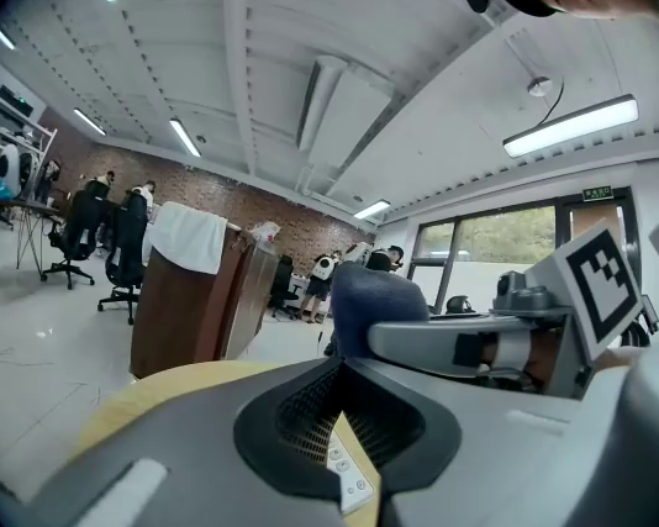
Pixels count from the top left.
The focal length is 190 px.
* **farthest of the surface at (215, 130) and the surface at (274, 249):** The surface at (215, 130).
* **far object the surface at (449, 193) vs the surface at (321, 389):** The surface at (449, 193).
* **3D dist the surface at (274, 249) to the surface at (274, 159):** 2.74 m.
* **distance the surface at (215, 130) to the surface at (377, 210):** 3.34 m.
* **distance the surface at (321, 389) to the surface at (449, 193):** 3.35 m.
